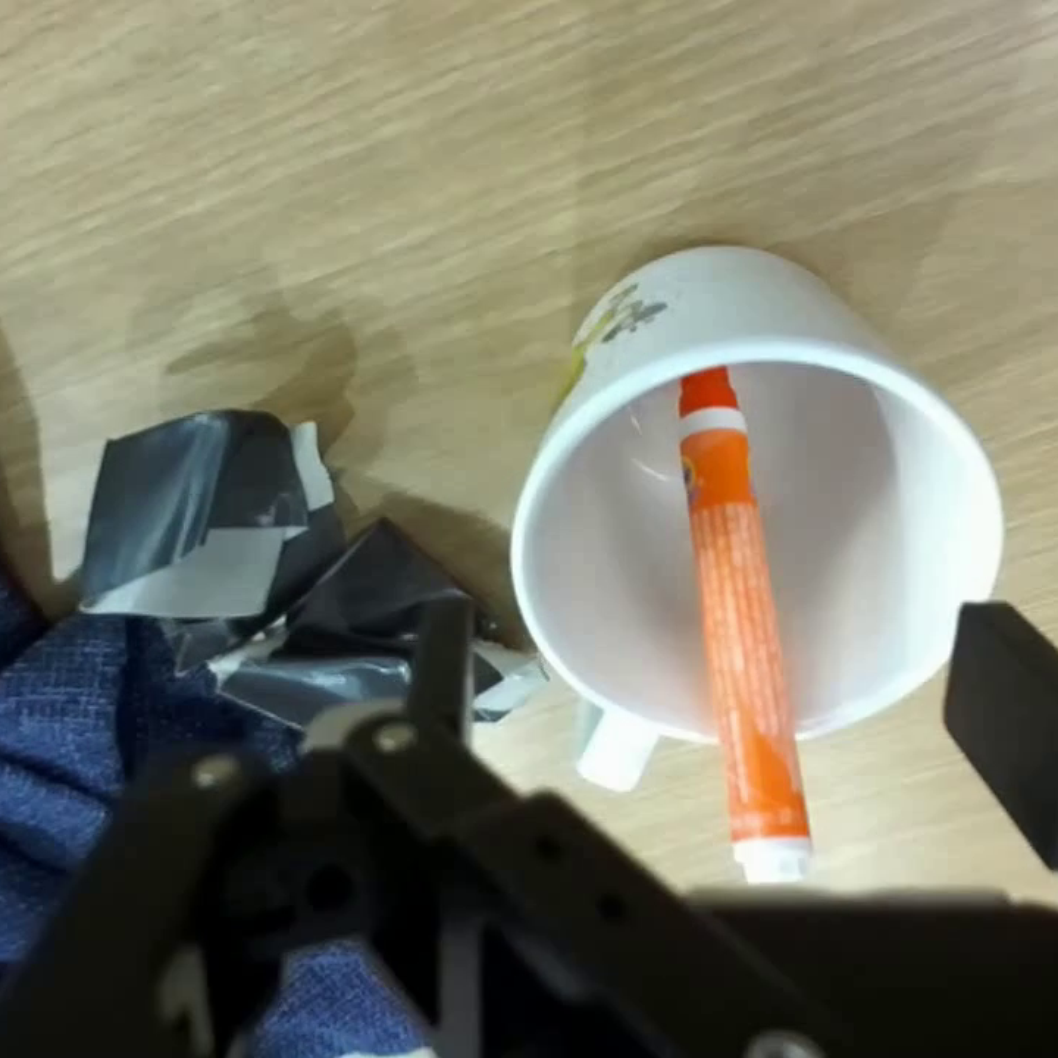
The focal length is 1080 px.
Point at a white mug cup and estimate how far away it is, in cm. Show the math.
Position in the image: (758, 303)
Opposite edges: (511, 566), (967, 426)
Span in pixels = √((967 − 511)² + (566 − 426)²) = 477 px
Physical span ≈ 8.6 cm
Depth = focal length × physical span ÷ span in pixels = 1080 × 8.6 ÷ 477 = 19.5 cm
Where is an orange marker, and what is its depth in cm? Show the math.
Position in the image: (739, 632)
Opposite edges: (703, 631), (778, 619)
Span in pixels = √((778 − 703)² + (631 − 619)²) = 76 px
Physical span ≈ 1.6 cm
Depth = focal length × physical span ÷ span in pixels = 1080 × 1.6 ÷ 76 = 22.7 cm
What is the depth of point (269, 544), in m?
0.266
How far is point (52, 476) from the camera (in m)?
0.306
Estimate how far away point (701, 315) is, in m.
0.205
